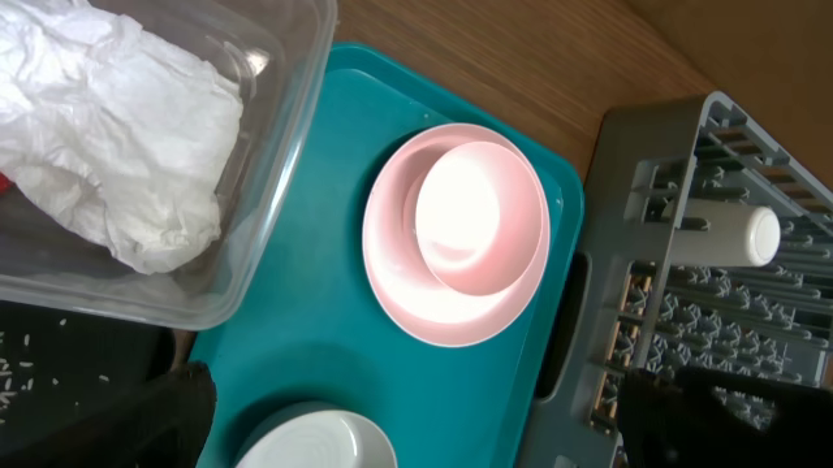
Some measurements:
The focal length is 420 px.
(1) Check the distance from my fingertips to the white napkin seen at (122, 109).
Solution: It's 234 mm.
(2) Before grasping the pale pink plate seen at (452, 319), does the gripper need to go left? (yes/no)
Solution: no
(3) Along the approach direction, how far must the gripper still advance to reach the pale pink plate seen at (452, 319)?
Solution: That'd be 233 mm.
